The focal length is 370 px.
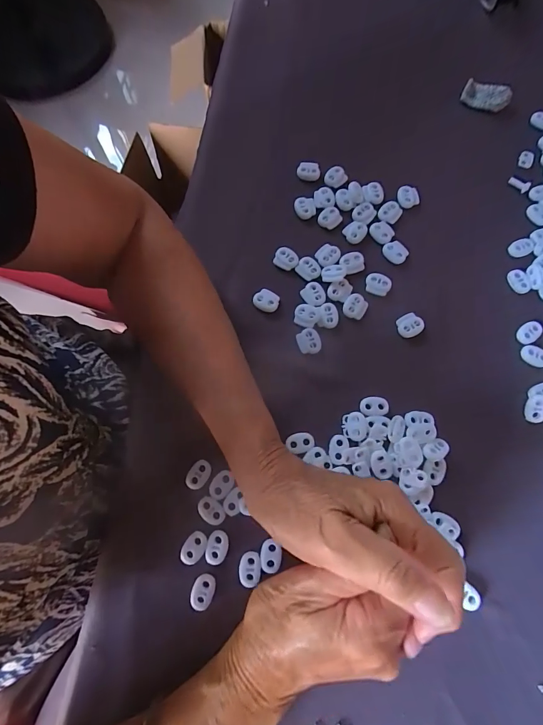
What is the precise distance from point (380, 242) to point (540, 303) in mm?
148

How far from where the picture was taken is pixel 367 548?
0.584ft

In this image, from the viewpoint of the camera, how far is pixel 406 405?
0.971 ft

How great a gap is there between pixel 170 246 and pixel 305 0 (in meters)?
0.56

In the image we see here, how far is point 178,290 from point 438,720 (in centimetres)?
33.8

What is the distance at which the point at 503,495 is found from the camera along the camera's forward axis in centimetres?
28.2

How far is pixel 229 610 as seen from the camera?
25.8 cm

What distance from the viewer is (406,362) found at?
309 millimetres

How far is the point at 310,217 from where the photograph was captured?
0.35 m

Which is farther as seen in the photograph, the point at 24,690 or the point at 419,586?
the point at 24,690

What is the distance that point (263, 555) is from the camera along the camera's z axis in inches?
10.52

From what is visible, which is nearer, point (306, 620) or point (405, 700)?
point (306, 620)

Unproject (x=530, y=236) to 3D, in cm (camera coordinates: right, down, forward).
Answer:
(23.7, -11.5, 33.9)

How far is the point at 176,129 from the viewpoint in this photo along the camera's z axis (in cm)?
67.9

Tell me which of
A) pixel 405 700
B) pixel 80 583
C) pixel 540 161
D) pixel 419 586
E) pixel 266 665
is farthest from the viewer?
pixel 540 161

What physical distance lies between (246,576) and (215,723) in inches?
3.05

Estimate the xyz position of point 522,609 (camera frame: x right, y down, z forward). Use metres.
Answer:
(0.176, 0.173, 0.259)

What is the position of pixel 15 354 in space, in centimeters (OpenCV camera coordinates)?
(-13.5, -0.4, 19.5)

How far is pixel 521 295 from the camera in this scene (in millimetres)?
327

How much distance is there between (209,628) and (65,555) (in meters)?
0.11

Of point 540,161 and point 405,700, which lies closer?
point 405,700

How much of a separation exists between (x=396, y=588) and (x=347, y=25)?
826 mm

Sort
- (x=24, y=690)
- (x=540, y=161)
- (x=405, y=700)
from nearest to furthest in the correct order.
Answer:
(x=405, y=700)
(x=24, y=690)
(x=540, y=161)
